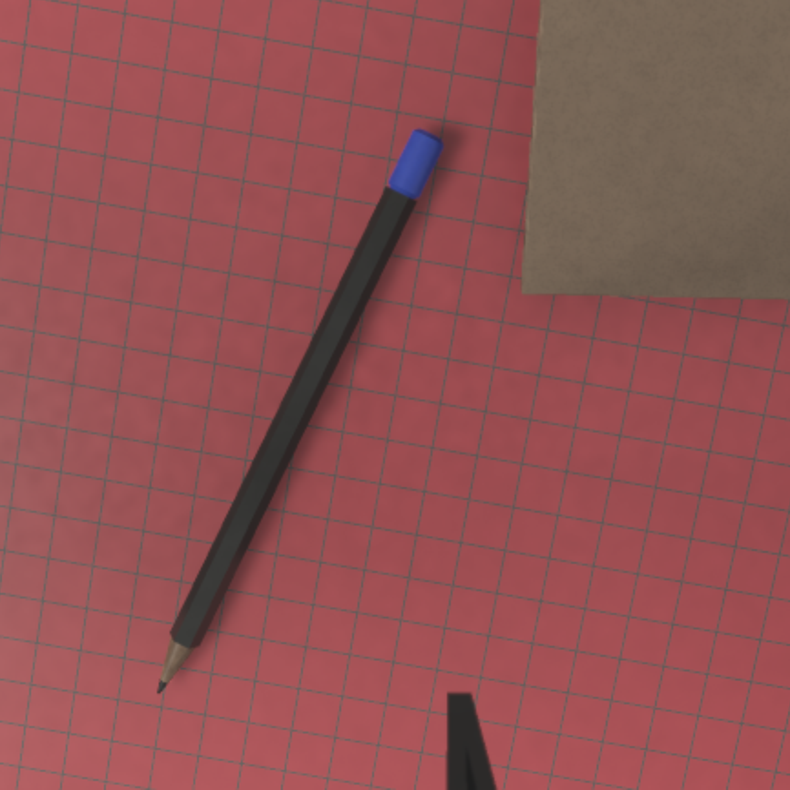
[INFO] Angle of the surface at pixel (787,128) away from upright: 65°
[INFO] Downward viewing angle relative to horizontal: 81°
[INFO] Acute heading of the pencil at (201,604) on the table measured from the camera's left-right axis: 64°
